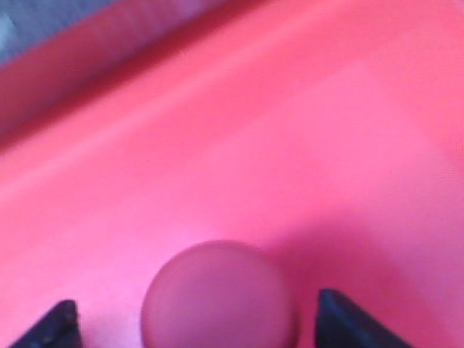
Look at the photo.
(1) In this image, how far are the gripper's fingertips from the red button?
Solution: 0.2 in
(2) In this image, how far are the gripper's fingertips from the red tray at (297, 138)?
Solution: 4.8 in
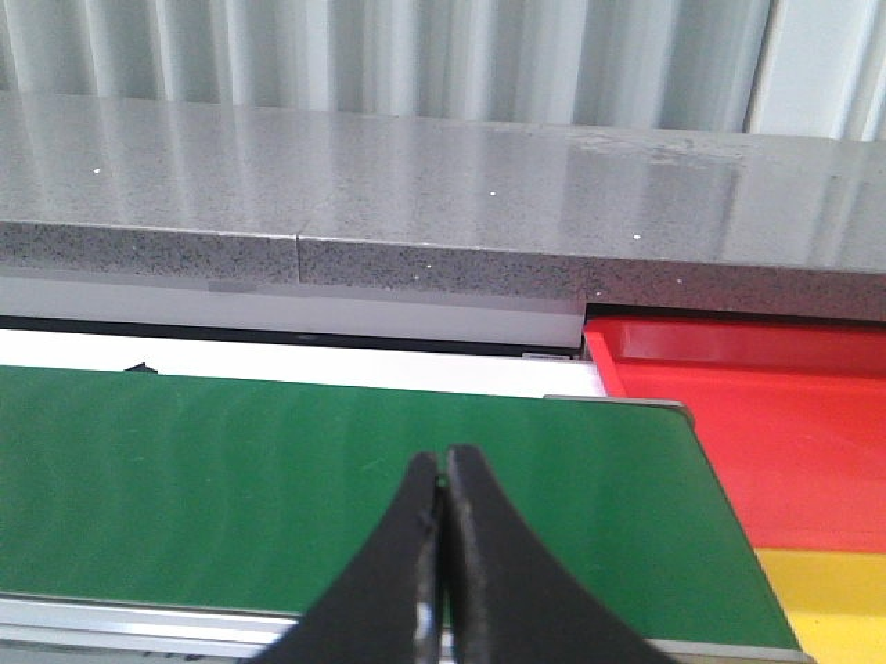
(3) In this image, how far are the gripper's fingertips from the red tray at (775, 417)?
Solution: 17.4 in
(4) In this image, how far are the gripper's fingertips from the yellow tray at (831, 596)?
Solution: 11.7 in
